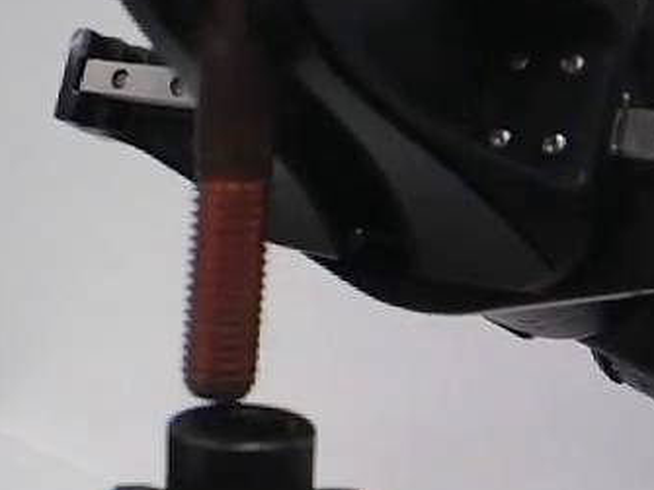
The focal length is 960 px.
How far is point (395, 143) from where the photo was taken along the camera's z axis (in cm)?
12.6

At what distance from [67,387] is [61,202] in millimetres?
148

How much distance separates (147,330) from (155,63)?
0.545 m

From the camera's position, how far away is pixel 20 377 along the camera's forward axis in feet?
2.492

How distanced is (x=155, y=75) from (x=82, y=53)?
18 mm

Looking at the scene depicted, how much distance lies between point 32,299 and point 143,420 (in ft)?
0.435

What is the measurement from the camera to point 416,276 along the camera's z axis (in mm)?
165

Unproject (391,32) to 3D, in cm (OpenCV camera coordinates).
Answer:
(0.7, -2.5, 11.7)

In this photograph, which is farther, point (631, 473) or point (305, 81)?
point (631, 473)

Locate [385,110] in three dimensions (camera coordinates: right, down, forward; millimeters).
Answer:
(7, -16, 119)

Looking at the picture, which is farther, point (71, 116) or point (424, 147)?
point (71, 116)

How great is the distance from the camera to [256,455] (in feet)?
0.336

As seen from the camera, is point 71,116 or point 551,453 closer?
point 71,116

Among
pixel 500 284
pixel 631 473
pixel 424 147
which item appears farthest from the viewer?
pixel 631 473

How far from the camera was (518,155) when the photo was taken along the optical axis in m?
0.137

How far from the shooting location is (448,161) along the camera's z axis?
129mm

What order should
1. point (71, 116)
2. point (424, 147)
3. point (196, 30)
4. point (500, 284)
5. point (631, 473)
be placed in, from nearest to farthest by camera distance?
point (196, 30), point (424, 147), point (500, 284), point (71, 116), point (631, 473)

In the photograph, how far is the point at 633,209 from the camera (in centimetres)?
15.5

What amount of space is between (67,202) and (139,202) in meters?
0.064

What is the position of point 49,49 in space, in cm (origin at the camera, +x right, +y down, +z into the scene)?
(-20.8, -14.7, 71.5)

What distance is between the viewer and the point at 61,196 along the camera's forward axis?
728mm

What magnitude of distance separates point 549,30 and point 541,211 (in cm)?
2.7

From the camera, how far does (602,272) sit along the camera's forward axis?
6.15 inches
